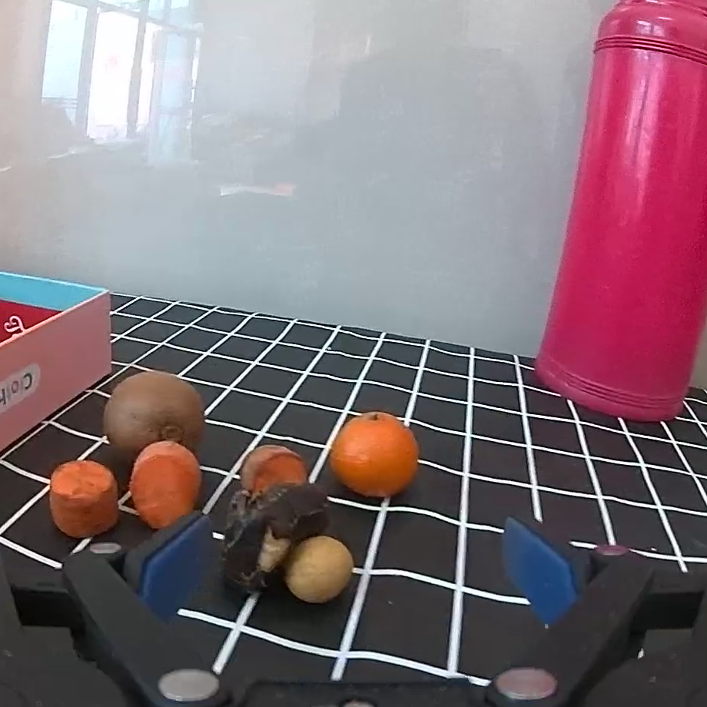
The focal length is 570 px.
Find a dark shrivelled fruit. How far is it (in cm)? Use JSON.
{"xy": [275, 530], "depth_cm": 19.1}
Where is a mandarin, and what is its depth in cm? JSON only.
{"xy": [373, 454], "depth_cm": 26.1}
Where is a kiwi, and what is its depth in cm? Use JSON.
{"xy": [154, 411], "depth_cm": 24.9}
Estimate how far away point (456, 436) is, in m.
0.343
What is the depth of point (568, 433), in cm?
36.5
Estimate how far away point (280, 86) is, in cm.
46.9
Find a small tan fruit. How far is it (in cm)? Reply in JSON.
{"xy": [321, 569], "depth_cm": 19.7}
